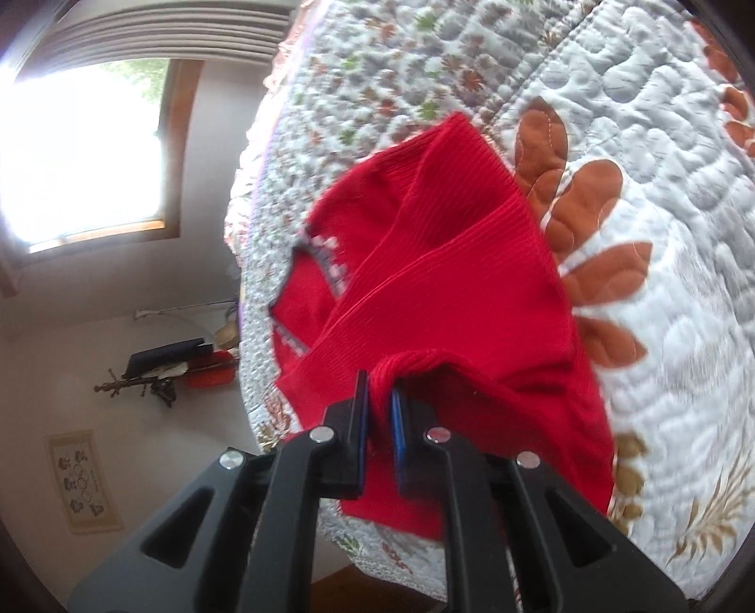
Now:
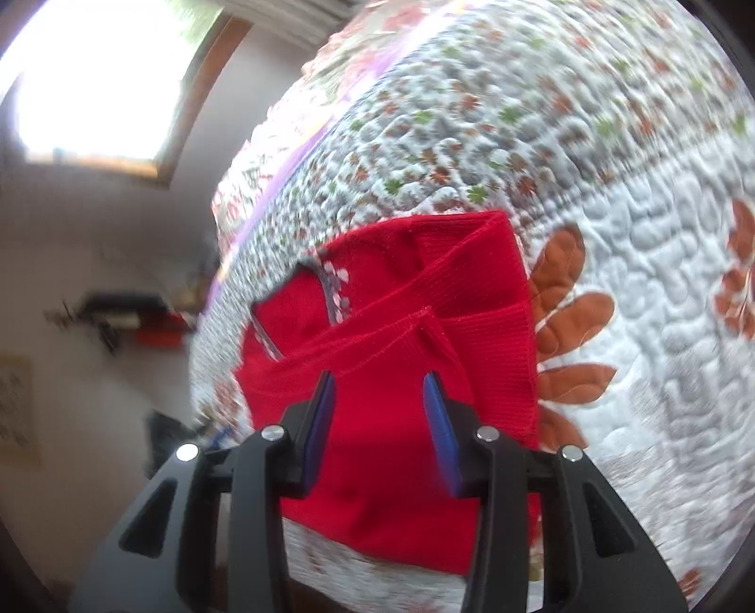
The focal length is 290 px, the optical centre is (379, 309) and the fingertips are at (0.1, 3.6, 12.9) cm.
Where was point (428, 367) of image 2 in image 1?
[438, 306]
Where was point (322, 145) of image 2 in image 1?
[278, 131]
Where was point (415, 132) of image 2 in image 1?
[349, 79]
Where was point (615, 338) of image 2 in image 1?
[636, 207]
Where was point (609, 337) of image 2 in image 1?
[629, 208]
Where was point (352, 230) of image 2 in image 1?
[325, 194]
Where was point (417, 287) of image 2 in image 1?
[401, 224]
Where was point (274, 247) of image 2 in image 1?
[271, 245]
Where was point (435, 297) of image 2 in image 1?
[421, 227]
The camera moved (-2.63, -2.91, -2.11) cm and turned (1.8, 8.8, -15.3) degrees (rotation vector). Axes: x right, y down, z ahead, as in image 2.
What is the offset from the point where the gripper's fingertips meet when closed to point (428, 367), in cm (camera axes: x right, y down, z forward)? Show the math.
In image 1: (438, 306)
Lens distortion: small
Corrected for the turn = (438, 306) rotated by (-1.8, -8.8, 15.3) degrees = (391, 325)
Disparity in y = 325 - 367 = -42 px
Pixels from centre = 325 - 309 = 16 px
Depth = (focal length * move down - pixels from centre * move ahead) / disparity = (290 * (-2.91) - 16 * (-2.11)) / (-42) = (-843.9 - (-33.76)) / (-42) = -810.14 / (-42) = 19.3 cm
Right of the camera = (x - centre x) * depth / focal length = (428 - 379) * 19.3 / 290 = 3.3 cm
Down from the camera = (y - centre y) * depth / focal length = (367 - 309) * 19.3 / 290 = 3.9 cm
Offset = (right, down, depth) - fingertips = (3.3, 3.9, 19.3) - (0.1, 3.6, 12.9) = (3.2, 0.3, 6.4) cm
Between the fingers? no
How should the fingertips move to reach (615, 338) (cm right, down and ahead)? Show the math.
In image 1: (636, 207)
Lens distortion: too large to triangulate
Estimated depth: about 12.0 cm
Right of the camera: about 13.0 cm
Down from the camera: about 1.6 cm
Offset = (right, down, depth) - fingertips = (13.0, 1.6, 12.0) - (0.1, 3.6, 12.9) = (12.9, -2.0, -0.9) cm
Between the fingers? no
